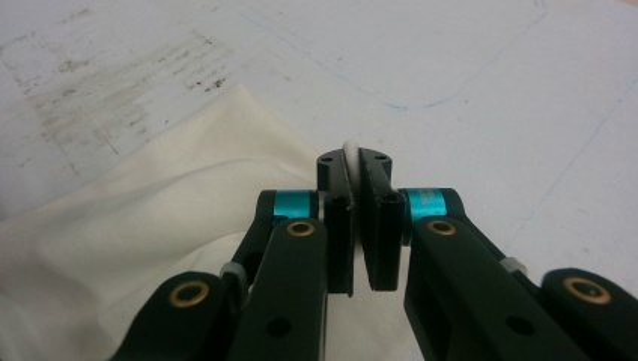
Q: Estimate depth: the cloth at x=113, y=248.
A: Around 140 millimetres
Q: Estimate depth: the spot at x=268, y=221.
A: Around 85 millimetres
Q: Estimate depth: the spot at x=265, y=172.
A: Around 167 millimetres
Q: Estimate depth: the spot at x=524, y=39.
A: Around 224 millimetres
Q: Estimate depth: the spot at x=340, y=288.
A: Around 87 millimetres
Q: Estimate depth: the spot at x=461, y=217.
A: Around 83 millimetres
